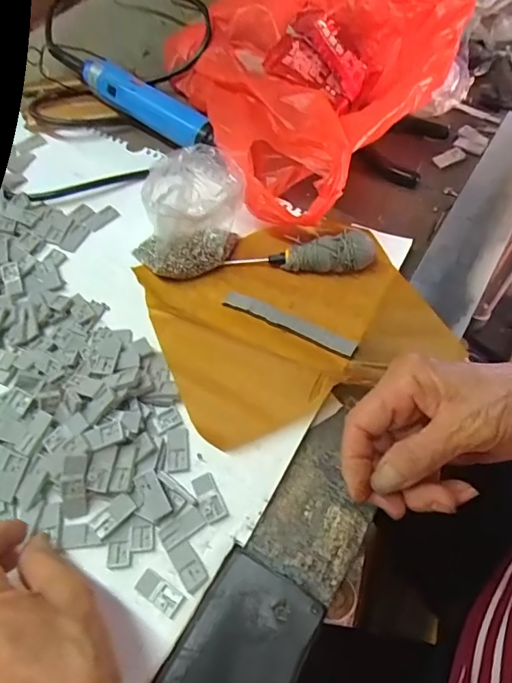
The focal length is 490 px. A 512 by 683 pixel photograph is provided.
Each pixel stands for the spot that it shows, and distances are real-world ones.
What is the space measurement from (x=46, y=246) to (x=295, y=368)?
0.243 meters

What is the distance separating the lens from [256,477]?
0.300 m

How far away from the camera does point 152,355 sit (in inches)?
13.77

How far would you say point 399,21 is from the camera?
452mm

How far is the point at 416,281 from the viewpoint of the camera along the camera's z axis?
0.379 meters

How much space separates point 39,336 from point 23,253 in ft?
0.286

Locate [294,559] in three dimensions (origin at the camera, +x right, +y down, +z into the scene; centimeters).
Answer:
(2.2, 12.5, 28.1)

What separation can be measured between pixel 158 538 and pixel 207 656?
0.068 metres

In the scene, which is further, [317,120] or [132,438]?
[317,120]

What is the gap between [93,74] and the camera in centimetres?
50.2

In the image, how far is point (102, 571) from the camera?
28.0cm

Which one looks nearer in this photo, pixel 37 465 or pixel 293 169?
pixel 37 465

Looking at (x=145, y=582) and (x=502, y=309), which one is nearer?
(x=145, y=582)

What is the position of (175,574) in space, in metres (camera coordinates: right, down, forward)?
(-0.046, 0.131, 0.275)

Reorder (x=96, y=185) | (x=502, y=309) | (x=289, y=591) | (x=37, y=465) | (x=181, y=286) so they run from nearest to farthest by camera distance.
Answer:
(x=289, y=591) → (x=37, y=465) → (x=181, y=286) → (x=96, y=185) → (x=502, y=309)

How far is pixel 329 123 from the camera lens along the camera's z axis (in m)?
0.397

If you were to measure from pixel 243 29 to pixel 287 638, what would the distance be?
52.7cm

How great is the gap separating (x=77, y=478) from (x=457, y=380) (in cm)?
21.8

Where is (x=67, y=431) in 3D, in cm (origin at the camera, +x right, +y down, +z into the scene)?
(-11.7, 5.6, 30.5)

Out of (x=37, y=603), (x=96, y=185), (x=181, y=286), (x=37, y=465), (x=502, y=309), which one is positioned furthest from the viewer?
(x=502, y=309)

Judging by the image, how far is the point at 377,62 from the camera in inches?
19.63

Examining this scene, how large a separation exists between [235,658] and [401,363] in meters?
0.174

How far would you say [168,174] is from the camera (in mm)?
376
